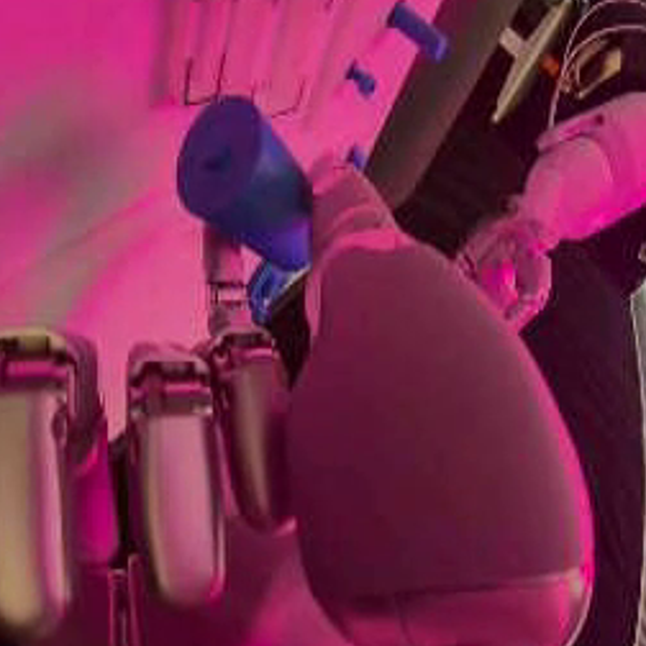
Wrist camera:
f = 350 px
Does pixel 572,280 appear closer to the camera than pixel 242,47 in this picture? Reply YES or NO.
NO
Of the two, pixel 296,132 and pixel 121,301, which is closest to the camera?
Pixel 121,301
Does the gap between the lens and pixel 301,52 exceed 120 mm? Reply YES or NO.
YES
